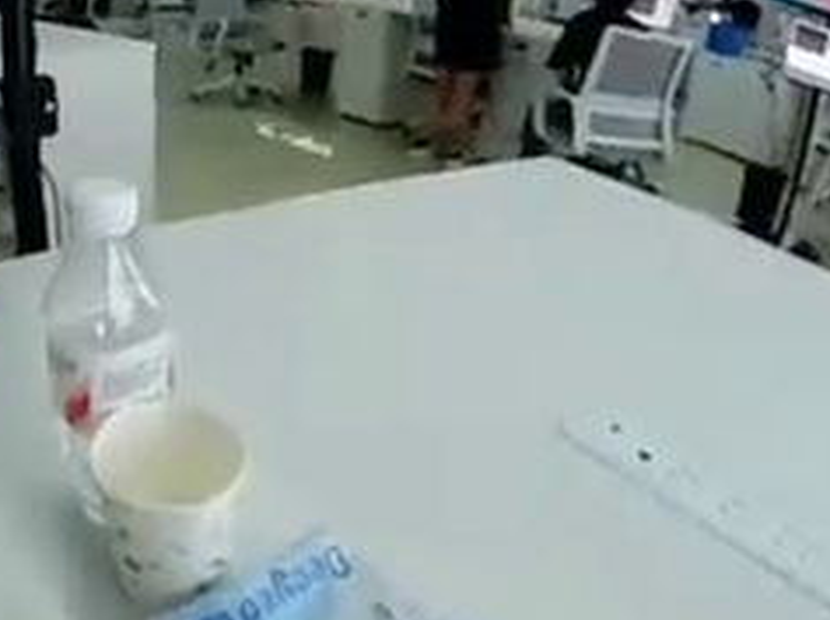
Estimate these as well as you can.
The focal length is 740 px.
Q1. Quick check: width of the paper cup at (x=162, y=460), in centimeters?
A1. 6

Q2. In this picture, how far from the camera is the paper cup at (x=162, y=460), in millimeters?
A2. 324

